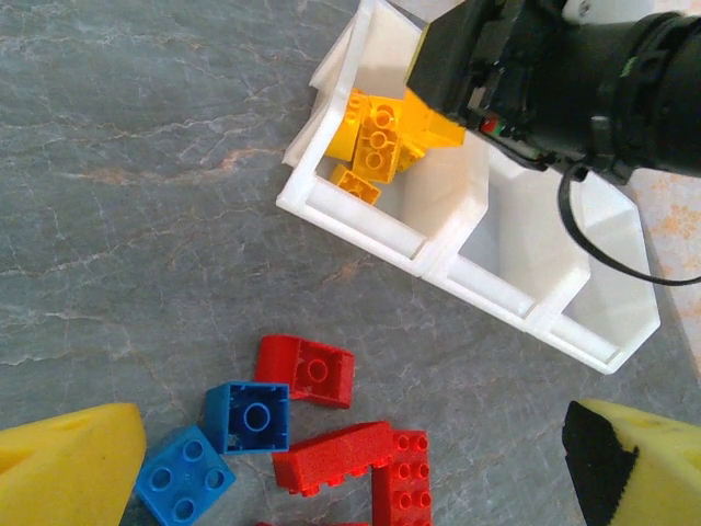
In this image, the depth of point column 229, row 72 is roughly 323 mm.
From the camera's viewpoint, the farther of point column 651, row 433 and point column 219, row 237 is point column 219, row 237.
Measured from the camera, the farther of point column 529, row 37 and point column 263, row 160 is point column 263, row 160.
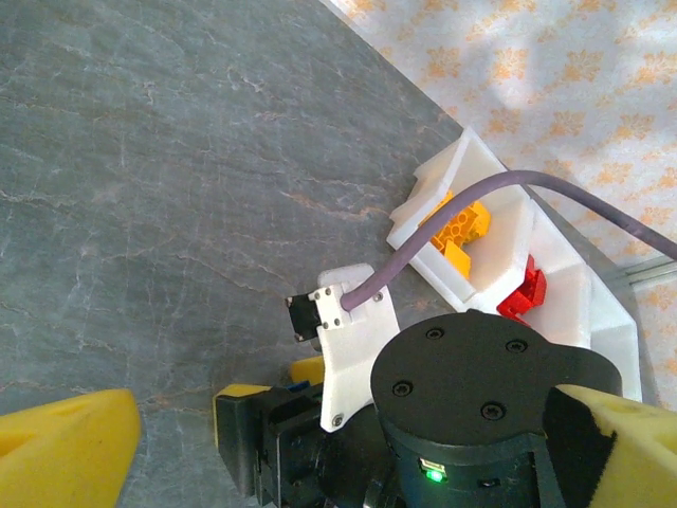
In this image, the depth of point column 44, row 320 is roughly 238 mm.
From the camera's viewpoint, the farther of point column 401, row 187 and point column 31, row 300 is point column 401, row 187.
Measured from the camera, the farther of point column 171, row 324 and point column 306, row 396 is point column 171, row 324.
